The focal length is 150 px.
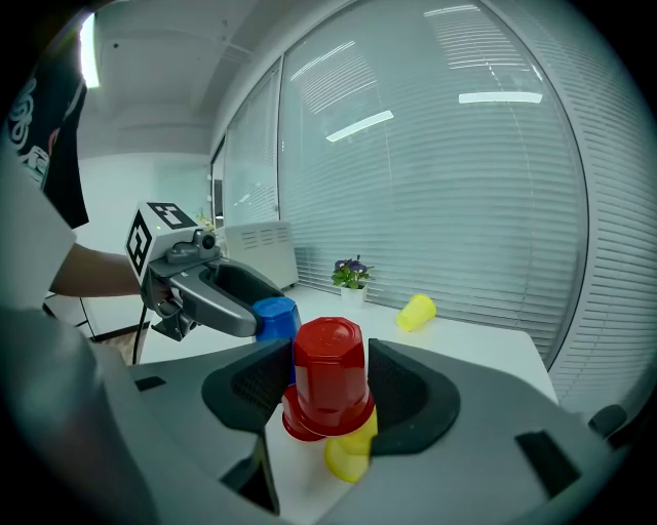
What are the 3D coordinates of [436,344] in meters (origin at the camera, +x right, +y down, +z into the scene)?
(0.216, 0.166, 0.256)

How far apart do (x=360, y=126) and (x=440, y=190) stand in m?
0.329

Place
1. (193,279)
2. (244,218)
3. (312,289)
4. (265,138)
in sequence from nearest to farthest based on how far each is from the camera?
(193,279) < (312,289) < (265,138) < (244,218)

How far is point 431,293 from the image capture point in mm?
374

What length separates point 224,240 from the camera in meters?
0.395

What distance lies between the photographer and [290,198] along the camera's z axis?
677 mm

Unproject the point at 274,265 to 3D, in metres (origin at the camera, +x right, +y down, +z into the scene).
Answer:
(-0.195, 0.011, 0.529)

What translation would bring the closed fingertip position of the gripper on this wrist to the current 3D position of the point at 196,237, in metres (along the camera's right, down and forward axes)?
(-0.152, -0.082, 0.044)

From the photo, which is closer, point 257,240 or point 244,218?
point 257,240

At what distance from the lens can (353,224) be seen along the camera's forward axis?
19.60 inches

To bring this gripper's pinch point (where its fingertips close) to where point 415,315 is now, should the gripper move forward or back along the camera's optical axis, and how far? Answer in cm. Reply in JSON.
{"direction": "forward", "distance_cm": 19.6}

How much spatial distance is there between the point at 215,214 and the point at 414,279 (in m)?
2.621

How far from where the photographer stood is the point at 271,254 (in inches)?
20.30

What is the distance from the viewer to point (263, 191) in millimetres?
810

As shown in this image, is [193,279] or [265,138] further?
[265,138]

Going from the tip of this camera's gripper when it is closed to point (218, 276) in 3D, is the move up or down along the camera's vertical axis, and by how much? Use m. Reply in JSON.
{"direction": "up", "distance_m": 0.035}

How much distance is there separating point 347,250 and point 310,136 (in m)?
0.501

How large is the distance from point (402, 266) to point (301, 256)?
0.440 meters

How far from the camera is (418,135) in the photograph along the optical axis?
1.027ft

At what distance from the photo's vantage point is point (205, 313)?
0.108 m

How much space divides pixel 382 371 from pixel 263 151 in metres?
1.092

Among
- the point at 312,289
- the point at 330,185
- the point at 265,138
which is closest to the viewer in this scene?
the point at 330,185

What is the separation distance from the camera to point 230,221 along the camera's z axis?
1.277 meters

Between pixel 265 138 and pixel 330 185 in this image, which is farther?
pixel 265 138

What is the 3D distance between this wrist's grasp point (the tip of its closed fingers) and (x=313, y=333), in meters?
0.007

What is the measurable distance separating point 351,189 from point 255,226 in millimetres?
333

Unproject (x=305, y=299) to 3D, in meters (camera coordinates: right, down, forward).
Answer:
(-0.084, 0.131, 0.522)
